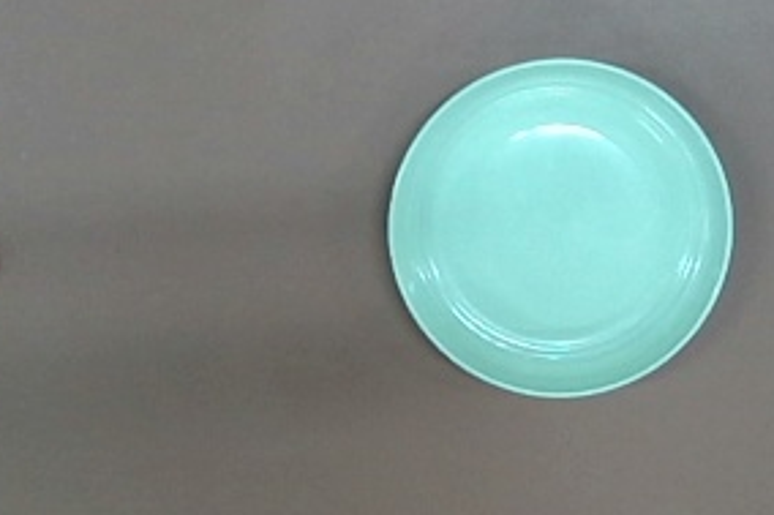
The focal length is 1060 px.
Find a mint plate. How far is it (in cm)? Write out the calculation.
Pixel: (560, 227)
Endpoints: (440, 107), (682, 350)
Size in pixels = √((682 − 440)² + (350 − 107)²) = 343 px
Actual size ≈ 19.8 cm
Depth = focal length × actual size / size in pixels = 1060 × 19.8 / 343 = 61.2 cm
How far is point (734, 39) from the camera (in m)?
0.611
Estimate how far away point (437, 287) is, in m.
0.629
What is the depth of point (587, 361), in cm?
62.4
